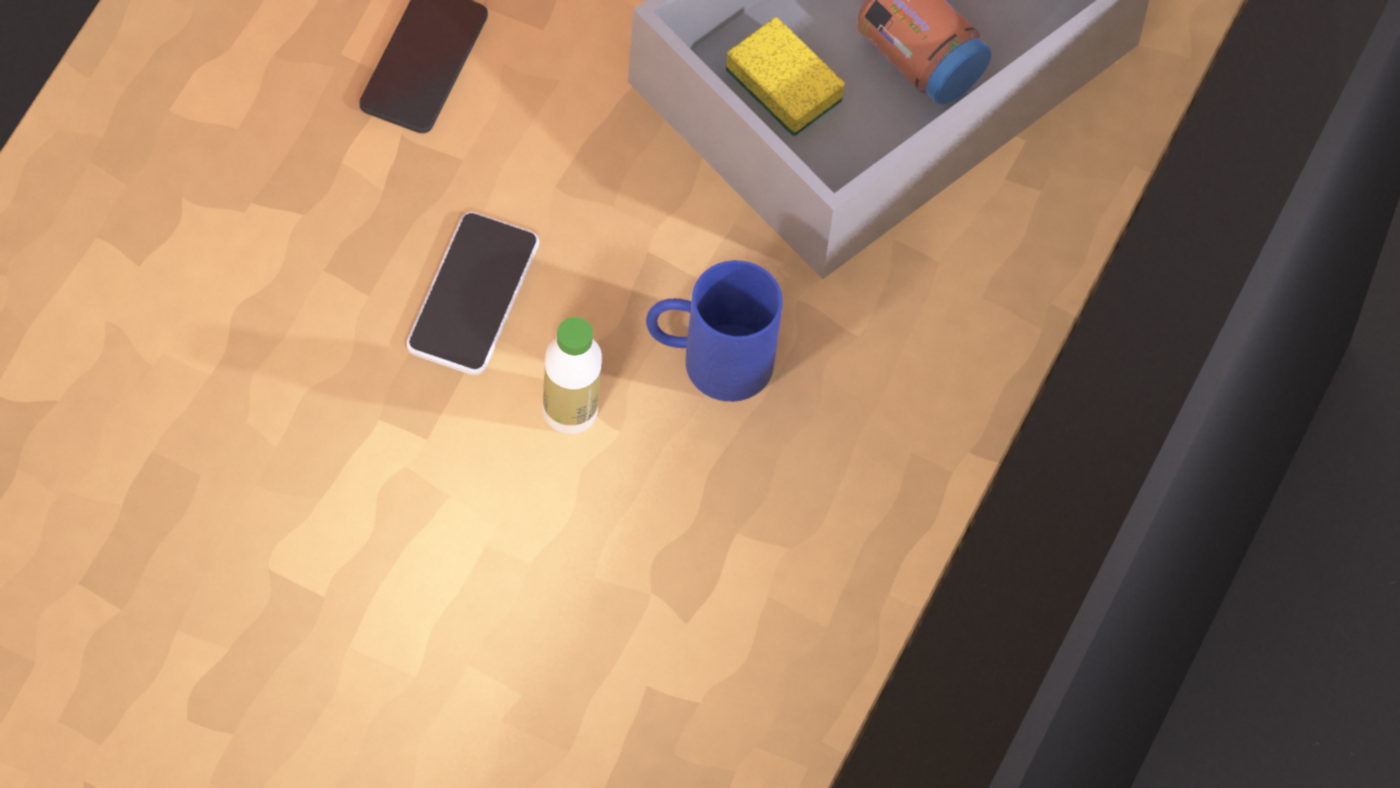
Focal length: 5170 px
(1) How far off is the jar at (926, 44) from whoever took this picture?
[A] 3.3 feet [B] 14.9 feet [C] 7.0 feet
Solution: [B] 14.9 feet
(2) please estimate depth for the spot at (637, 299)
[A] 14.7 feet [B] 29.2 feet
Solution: [A] 14.7 feet
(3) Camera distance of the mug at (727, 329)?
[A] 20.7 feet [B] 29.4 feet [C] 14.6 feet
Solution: [C] 14.6 feet
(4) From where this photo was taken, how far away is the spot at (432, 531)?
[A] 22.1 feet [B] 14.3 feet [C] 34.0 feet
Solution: [B] 14.3 feet
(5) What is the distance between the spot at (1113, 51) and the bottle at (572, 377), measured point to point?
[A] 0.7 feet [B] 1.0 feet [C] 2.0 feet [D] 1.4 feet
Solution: [C] 2.0 feet
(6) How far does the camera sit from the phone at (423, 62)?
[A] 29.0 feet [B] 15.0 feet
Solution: [B] 15.0 feet
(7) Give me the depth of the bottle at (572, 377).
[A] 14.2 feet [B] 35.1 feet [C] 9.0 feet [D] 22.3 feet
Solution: [A] 14.2 feet
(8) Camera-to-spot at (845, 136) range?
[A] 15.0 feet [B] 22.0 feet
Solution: [A] 15.0 feet
